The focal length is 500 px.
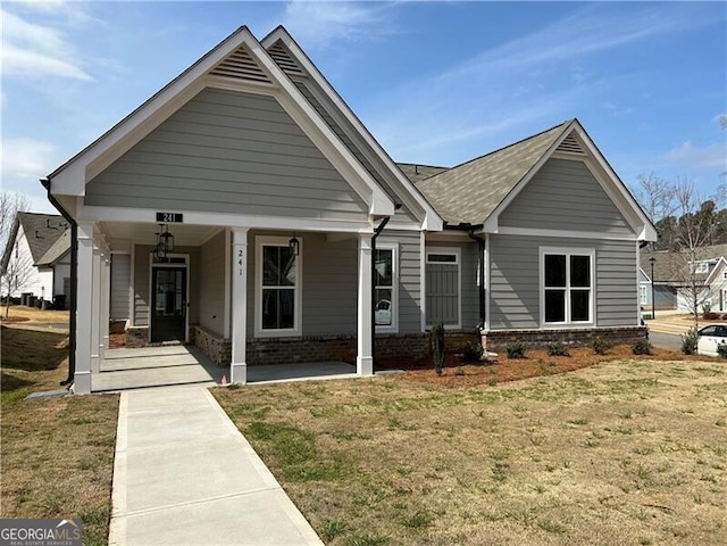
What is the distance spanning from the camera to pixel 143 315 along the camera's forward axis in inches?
608

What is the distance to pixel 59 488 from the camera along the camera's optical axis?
4512mm

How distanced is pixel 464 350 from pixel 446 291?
175 centimetres

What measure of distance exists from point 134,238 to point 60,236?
31.8 m

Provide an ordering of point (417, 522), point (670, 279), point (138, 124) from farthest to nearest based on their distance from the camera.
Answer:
point (670, 279) > point (138, 124) > point (417, 522)

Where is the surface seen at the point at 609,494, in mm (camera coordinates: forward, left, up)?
(4562, -2230, -2003)

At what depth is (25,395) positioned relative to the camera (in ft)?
28.1

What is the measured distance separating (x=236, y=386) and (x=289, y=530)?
5493 mm

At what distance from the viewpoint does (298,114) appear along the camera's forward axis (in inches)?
379

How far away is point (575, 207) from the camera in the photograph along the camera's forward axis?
14.3 meters

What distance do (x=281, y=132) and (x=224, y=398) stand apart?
494cm

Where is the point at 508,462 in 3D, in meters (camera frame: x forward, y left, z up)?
(5.37, -1.55, -2.02)

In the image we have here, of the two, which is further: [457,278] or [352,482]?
[457,278]

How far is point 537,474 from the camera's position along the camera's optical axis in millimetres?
5012

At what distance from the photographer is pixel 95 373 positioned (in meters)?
10.3

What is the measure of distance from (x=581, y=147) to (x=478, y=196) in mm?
3104

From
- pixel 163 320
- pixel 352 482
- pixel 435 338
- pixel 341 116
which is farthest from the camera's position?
pixel 163 320

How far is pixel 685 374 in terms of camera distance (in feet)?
35.5

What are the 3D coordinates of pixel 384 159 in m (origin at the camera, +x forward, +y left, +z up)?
(12.55, -0.52, 2.82)

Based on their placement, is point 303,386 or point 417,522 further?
point 303,386

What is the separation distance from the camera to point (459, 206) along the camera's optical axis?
14906 millimetres

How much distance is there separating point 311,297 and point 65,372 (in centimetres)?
570

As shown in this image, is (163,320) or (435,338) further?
(163,320)
